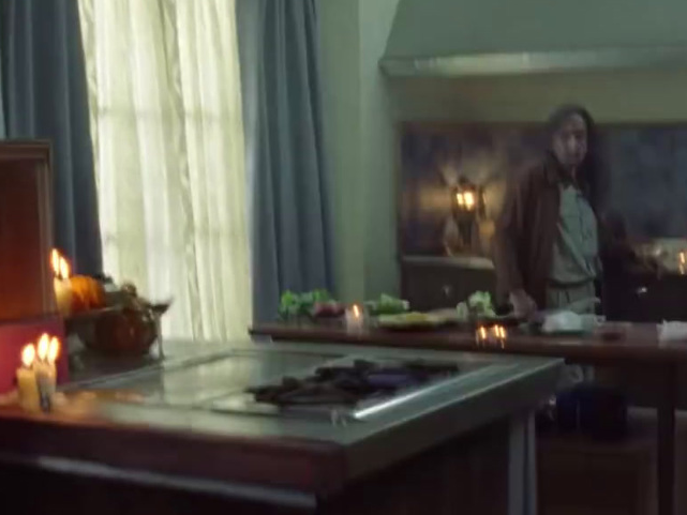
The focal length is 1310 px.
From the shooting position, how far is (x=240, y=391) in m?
2.40

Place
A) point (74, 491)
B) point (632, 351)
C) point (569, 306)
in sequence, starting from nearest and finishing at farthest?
1. point (74, 491)
2. point (632, 351)
3. point (569, 306)

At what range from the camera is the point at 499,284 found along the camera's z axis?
4.81 m

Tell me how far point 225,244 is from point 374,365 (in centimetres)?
257

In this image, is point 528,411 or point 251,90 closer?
point 528,411

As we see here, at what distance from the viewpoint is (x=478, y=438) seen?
2.42m

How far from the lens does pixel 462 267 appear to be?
19.0 feet

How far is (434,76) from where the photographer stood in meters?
6.07

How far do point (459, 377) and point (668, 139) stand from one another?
3917mm

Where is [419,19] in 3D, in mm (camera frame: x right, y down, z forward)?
(333, -1043, 5822)

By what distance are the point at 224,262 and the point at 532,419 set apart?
267 centimetres

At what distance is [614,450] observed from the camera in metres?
3.51

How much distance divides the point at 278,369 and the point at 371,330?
1.21 metres

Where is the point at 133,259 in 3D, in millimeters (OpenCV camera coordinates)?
(-744, 9, 4619)

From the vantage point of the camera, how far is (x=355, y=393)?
2317 mm

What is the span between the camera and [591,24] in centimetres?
553

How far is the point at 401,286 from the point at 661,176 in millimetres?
1317

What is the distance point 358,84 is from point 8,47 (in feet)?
6.59

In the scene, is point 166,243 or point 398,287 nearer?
point 166,243

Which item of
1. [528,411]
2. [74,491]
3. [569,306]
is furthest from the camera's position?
[569,306]

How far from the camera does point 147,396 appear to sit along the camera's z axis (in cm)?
239

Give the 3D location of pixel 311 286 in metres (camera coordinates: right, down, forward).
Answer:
(-0.14, 0.12, 5.50)

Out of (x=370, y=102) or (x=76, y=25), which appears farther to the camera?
(x=370, y=102)
